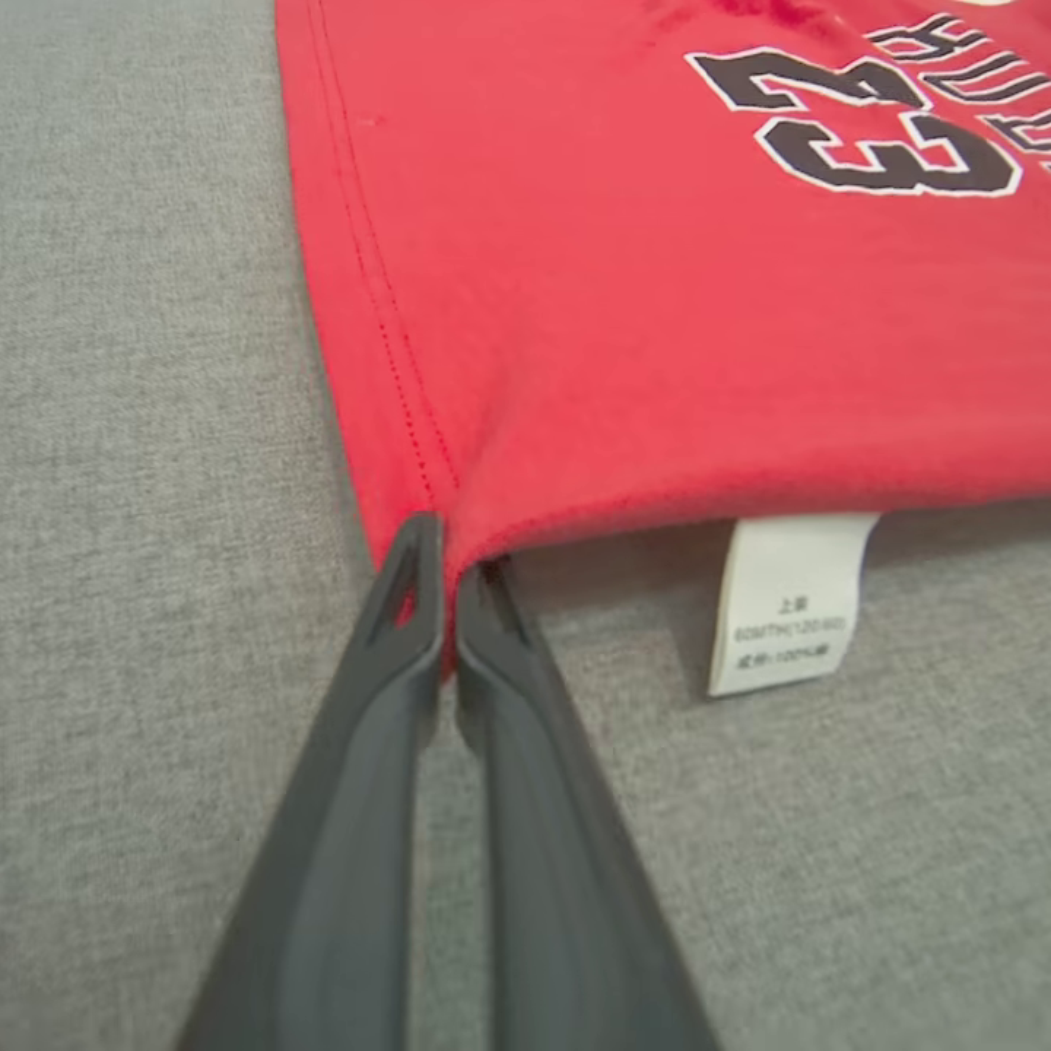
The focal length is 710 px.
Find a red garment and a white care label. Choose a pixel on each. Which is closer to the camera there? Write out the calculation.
Red garment: pixel (767, 257), depth ~ 17.2 cm
White care label: pixel (793, 567), depth ~ 11.3 cm
Compare the depths: 11.3 < 17.2
Closer: white care label
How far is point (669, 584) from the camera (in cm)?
12.7
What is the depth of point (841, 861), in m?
0.108
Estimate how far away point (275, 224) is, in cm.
17.3
